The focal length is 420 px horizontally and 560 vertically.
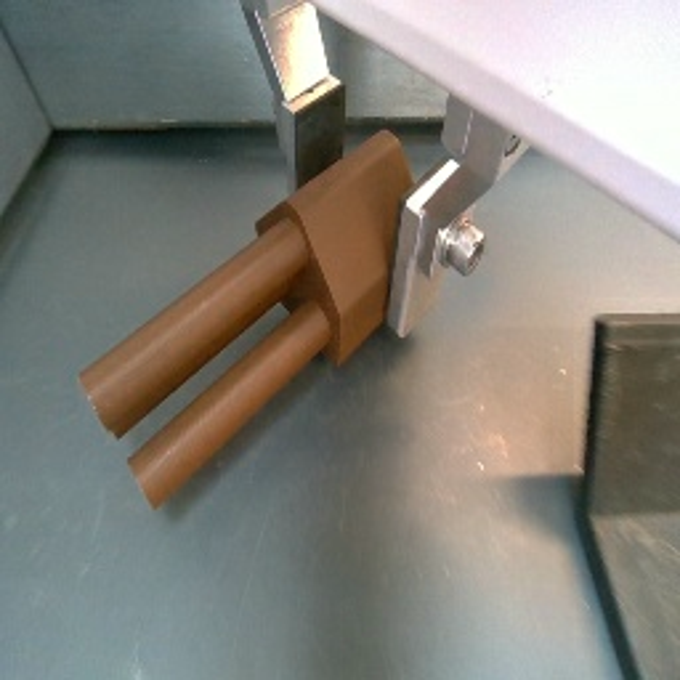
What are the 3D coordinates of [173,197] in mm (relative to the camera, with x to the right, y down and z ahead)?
(-72, -49, 188)

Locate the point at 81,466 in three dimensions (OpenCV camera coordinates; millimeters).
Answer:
(-76, 28, 125)

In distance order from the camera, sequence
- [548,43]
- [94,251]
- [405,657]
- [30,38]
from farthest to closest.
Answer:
[30,38] > [94,251] > [405,657] > [548,43]

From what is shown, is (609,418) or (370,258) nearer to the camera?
(609,418)

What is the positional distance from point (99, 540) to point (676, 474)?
15.7 centimetres

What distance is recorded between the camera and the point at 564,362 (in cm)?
14.5

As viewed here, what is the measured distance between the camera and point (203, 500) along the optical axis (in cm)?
12.0

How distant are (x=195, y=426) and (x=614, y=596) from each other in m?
0.113

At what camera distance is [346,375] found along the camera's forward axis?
5.59 inches

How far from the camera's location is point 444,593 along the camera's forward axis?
0.109m

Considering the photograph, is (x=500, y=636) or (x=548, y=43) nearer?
(x=548, y=43)

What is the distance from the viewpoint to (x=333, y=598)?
0.354 ft

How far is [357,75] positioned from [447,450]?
142mm

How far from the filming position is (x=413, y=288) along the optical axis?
0.133 meters

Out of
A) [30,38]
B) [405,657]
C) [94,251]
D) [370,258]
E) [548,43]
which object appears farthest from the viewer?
[30,38]

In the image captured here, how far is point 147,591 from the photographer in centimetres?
10.8

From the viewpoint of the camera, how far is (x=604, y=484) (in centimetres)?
11.0

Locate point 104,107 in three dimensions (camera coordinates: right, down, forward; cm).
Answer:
(-11.0, -8.5, 19.9)

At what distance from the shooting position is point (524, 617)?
106 mm

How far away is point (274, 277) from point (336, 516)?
5.5 centimetres

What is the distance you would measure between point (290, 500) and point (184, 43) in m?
0.171

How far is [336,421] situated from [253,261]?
46 millimetres
